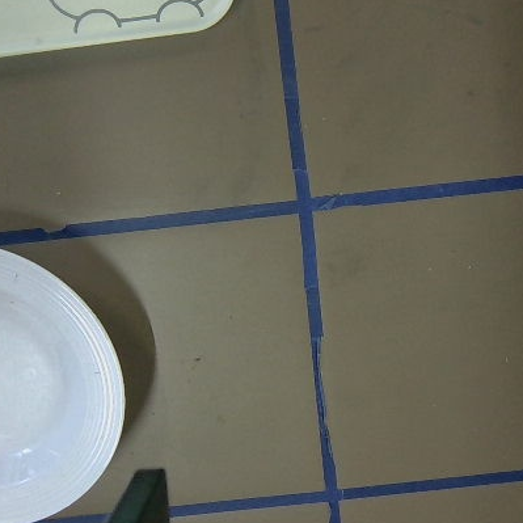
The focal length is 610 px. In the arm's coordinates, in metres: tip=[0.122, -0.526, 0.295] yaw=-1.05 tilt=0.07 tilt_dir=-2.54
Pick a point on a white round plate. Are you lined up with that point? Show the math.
White round plate: pixel (3, 384)
Going straight down, the gripper lands at: (318, 270)
Error right in the picture ≈ -0.244 m
Error up in the picture ≈ -0.084 m
Picture right, in the arm's axes = (cos(yaw), sin(yaw)) = (cos(-1.05), sin(-1.05)) = (0.498, -0.867)
Picture up, in the arm's axes = (-sin(yaw), cos(yaw)) = (0.867, 0.498)
Move = error right × picture right + error up × picture up = -0.244 × (0.498, -0.867) + (-0.084) × (0.867, 0.498) = (-0.194, 0.170) m
Target = tip + move = (0.122, -0.526) + (-0.194, 0.170) = (-0.072, -0.356) m
Distance to move = √((-0.194)² + 0.170²) = 0.258 m
Lined up (within 0.02 m)? 0.258 ≥ 0.02, so no
